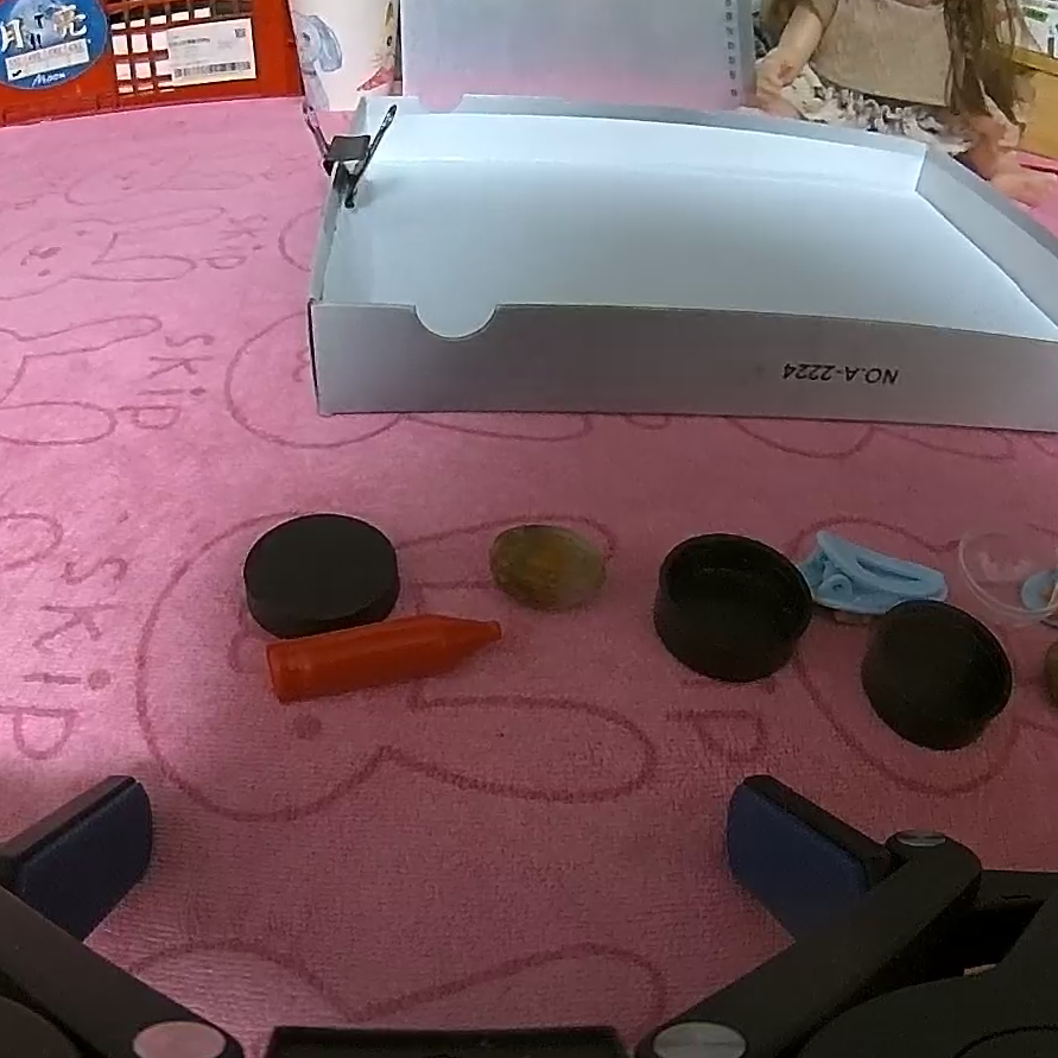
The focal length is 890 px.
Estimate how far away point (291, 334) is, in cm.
27.6
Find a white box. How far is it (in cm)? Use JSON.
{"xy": [525, 251], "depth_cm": 31.7}
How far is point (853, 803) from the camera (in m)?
0.16
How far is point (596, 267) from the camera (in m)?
0.31
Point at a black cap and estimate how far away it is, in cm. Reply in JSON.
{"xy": [321, 572], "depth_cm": 18.9}
